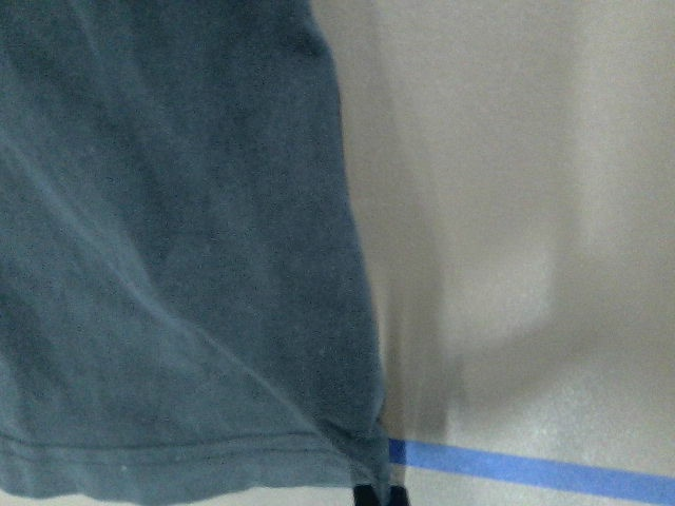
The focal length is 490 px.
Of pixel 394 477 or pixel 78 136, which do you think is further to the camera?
pixel 394 477

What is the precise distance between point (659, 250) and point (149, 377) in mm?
152

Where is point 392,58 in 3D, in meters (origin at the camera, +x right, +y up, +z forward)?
(0.012, 0.044, 0.111)

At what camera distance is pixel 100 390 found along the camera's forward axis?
17.2cm

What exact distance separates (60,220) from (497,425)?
14.2cm

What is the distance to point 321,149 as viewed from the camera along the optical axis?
0.122 meters

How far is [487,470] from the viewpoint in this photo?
143 millimetres

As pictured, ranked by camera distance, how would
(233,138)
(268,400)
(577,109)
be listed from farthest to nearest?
(268,400) → (233,138) → (577,109)

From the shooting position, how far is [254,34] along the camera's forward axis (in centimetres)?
11.6

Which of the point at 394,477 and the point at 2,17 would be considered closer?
the point at 2,17

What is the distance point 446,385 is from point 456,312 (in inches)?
0.92

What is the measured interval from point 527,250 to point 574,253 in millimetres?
10

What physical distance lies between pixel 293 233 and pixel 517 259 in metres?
0.057

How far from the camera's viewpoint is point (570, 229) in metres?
0.113

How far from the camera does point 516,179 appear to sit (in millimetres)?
113

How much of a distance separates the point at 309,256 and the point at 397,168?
0.033m

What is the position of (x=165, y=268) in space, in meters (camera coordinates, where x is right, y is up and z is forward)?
(-0.049, -0.005, 0.137)

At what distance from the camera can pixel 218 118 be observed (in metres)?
0.124

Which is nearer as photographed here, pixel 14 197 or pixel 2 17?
pixel 2 17

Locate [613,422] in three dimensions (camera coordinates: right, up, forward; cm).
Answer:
(7.2, -4.5, 12.7)

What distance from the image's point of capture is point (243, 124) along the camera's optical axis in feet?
0.404

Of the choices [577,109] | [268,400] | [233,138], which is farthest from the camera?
[268,400]

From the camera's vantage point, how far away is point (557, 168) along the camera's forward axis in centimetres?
10.9
